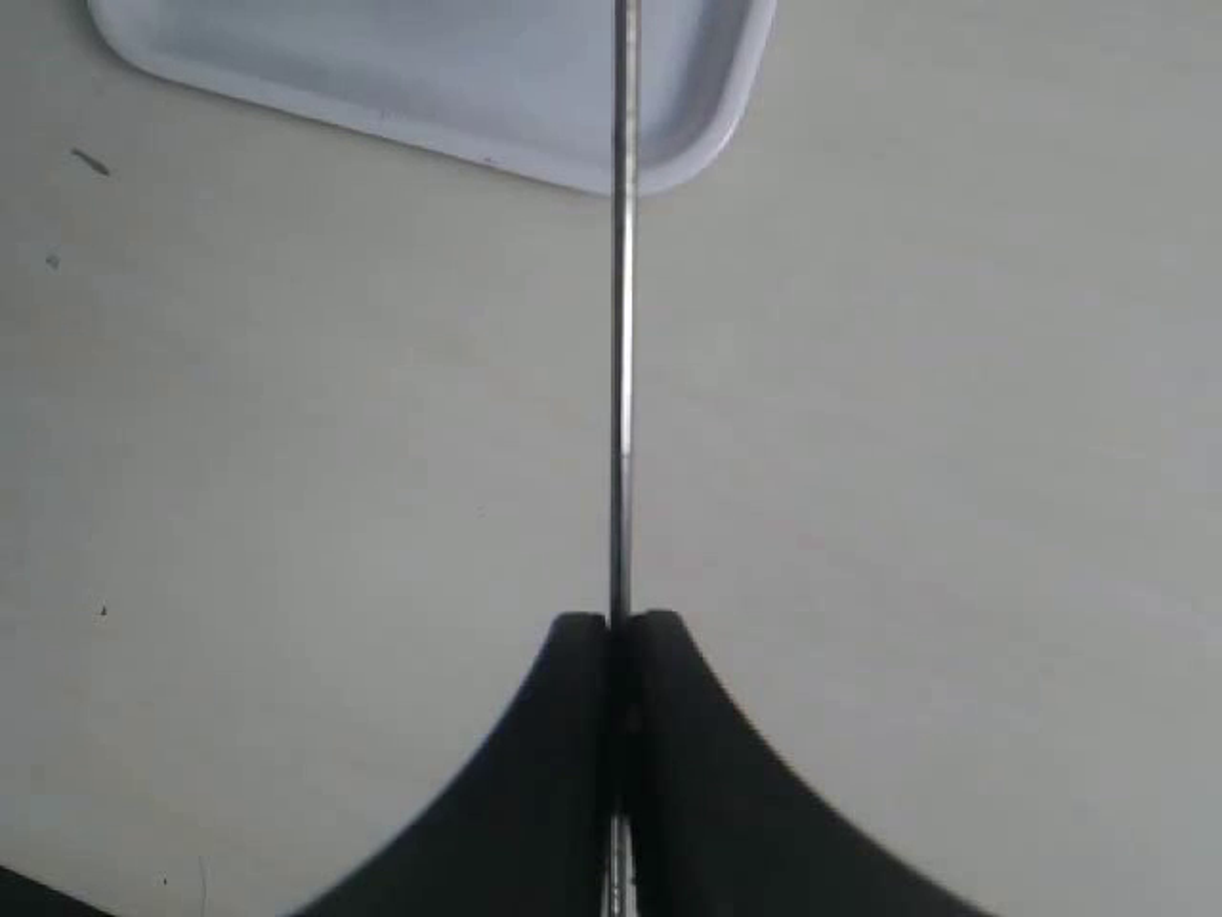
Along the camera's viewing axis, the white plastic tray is 26 centimetres out.
